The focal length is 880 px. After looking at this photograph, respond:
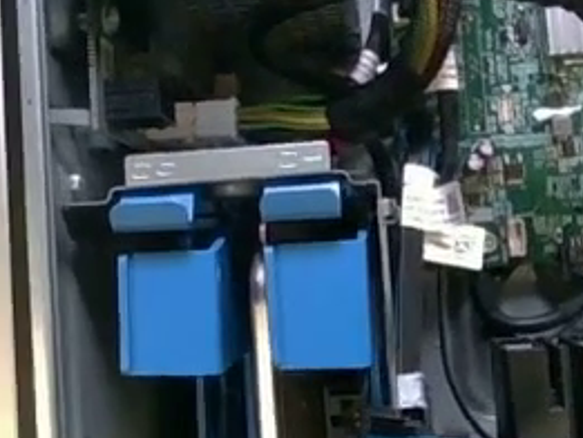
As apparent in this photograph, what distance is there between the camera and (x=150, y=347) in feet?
0.62

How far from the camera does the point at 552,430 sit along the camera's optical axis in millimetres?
240

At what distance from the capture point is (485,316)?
310 mm

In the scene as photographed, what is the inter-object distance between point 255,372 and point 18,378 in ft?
0.16

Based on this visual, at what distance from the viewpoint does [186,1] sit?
0.25 metres

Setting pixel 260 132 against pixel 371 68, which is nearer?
pixel 260 132

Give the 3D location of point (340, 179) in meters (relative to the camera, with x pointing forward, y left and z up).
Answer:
(0.186, -0.010, 0.008)

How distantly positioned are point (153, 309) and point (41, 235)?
28mm

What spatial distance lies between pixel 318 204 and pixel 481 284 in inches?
5.95

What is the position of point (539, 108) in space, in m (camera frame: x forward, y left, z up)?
(0.315, -0.089, 0.040)

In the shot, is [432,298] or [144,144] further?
[432,298]

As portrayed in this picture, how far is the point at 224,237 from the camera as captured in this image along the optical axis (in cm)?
19.6

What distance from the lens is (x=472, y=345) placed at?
325 mm

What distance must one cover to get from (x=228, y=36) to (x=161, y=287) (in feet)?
0.42

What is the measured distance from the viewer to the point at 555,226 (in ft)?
1.03

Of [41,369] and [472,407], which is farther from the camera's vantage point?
[472,407]

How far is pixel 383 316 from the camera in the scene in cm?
18.8
